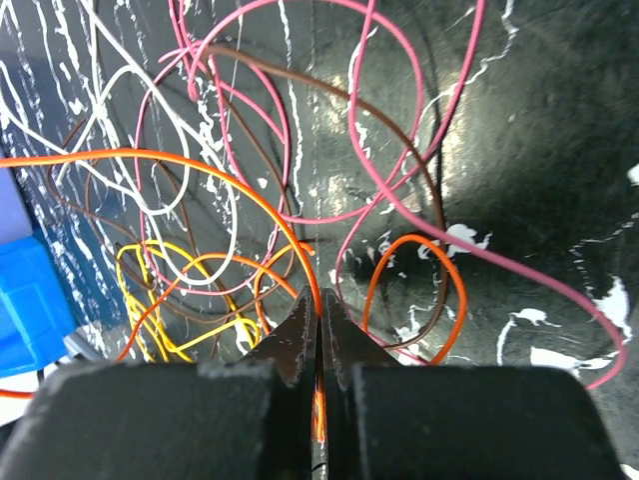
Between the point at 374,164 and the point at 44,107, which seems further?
the point at 44,107

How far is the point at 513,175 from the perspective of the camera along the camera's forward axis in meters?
0.100

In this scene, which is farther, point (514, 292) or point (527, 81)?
point (514, 292)

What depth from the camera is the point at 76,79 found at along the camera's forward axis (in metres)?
0.227

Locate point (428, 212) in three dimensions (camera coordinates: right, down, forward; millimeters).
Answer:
(32, -10, 119)

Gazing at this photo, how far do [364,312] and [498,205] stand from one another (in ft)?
0.224

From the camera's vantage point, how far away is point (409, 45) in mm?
103

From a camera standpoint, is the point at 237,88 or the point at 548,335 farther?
the point at 237,88

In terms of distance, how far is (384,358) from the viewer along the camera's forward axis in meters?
0.083

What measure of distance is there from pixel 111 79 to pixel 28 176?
0.236 meters

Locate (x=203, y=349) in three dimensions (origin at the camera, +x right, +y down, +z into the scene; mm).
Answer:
(-84, 73, 272)

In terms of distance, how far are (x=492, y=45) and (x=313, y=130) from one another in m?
0.061

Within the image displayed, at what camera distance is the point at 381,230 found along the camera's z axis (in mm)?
133

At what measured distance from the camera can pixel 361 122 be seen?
0.121 metres

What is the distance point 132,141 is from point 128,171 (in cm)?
2.5

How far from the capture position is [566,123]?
8.8cm

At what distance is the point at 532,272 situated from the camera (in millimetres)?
107
